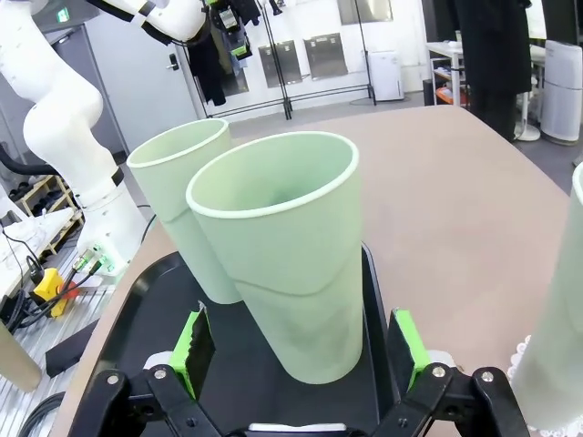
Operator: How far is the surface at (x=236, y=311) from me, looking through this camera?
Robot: Approximately 29.9cm
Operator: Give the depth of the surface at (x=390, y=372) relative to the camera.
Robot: Approximately 20.6cm
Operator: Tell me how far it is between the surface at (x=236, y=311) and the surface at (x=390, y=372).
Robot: Approximately 15.4cm
